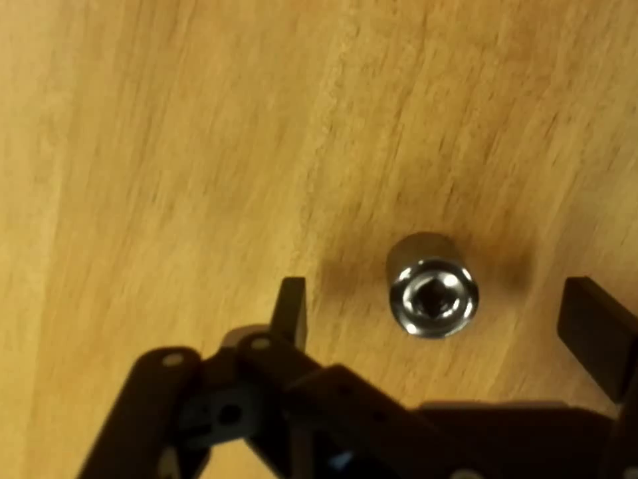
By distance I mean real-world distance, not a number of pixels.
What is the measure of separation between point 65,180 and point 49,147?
0.47 inches

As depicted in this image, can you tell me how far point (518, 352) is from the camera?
0.576ft

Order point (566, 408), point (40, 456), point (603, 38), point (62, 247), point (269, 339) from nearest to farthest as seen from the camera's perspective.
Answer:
point (566, 408)
point (269, 339)
point (603, 38)
point (62, 247)
point (40, 456)

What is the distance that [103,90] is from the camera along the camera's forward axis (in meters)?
0.165

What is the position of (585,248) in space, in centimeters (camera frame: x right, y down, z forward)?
(9.2, 0.3, 16.2)

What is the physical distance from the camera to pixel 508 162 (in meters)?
0.157

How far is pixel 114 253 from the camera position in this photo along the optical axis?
7.14 inches

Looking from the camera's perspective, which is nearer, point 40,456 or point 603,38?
point 603,38

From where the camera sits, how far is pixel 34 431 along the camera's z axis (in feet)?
0.683

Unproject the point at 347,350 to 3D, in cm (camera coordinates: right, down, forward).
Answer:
(1.1, 4.2, 18.3)

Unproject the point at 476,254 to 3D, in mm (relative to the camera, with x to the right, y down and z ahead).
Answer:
(55, 5, 167)

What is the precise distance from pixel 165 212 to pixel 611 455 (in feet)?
0.488

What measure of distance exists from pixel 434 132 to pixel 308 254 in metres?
0.060

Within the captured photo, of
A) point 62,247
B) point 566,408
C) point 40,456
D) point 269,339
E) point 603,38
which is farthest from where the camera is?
point 40,456

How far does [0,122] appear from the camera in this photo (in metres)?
0.172

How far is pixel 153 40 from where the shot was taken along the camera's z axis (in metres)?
0.159

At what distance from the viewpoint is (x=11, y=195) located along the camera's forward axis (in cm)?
17.9

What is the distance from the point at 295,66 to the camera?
0.157 m

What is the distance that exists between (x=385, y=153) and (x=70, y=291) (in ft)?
0.415

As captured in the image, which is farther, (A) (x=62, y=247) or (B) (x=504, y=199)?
(A) (x=62, y=247)

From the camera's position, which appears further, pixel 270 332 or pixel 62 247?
pixel 62 247

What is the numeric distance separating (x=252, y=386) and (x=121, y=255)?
0.311 ft

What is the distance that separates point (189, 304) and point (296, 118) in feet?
0.259
